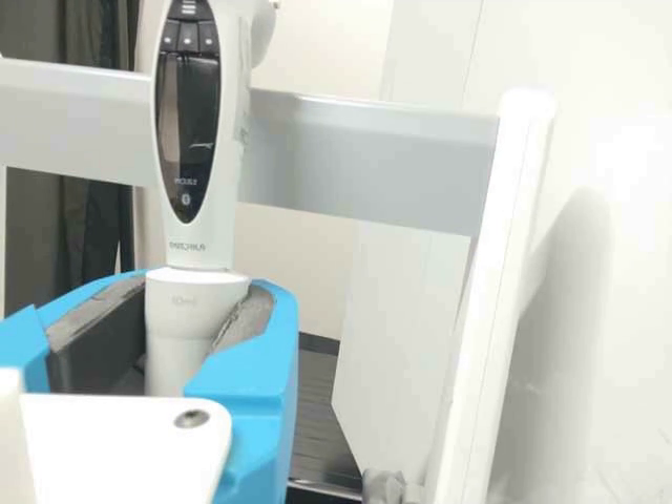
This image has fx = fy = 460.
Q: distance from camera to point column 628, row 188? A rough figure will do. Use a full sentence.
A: Seen from the camera, point column 628, row 188 lies at a depth of 189mm.
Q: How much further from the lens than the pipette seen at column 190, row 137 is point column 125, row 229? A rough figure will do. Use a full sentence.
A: The additional distance from the camera to point column 125, row 229, beyond the pipette seen at column 190, row 137, is 1010mm.
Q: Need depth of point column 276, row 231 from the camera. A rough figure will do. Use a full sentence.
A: Measured from the camera, point column 276, row 231 is 1100mm away.
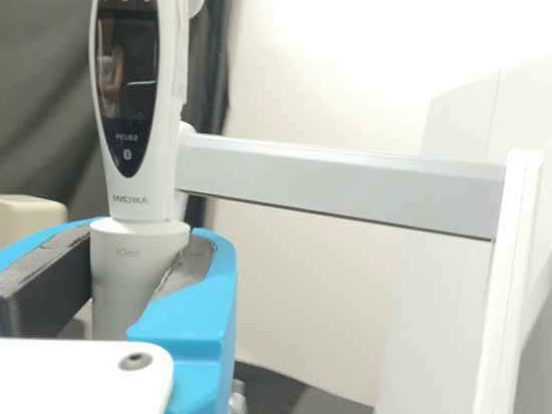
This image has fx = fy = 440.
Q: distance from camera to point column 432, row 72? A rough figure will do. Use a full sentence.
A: Seen from the camera, point column 432, row 72 lies at a depth of 1041mm.
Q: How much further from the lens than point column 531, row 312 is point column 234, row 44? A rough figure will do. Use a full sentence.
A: The additional distance from the camera to point column 234, row 44, beyond point column 531, row 312, is 977mm.
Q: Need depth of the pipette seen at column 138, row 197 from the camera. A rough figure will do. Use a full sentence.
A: Measured from the camera, the pipette seen at column 138, row 197 is 118mm away.
